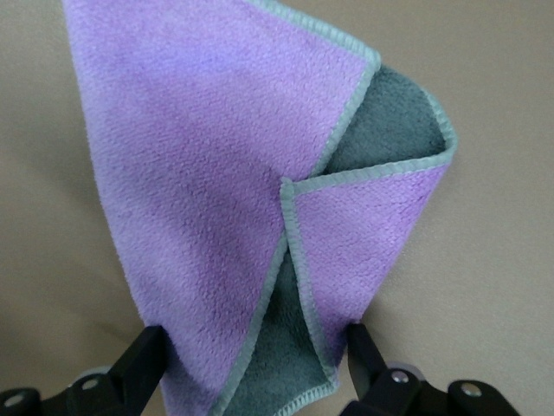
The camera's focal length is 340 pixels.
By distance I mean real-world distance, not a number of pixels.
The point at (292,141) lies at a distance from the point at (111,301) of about 106 millimetres.
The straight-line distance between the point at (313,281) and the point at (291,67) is 86 millimetres.
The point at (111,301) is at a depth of 149 millimetres.
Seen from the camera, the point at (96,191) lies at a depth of 145 millimetres.
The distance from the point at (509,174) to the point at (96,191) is 181 millimetres.
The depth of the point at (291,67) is 133 millimetres.
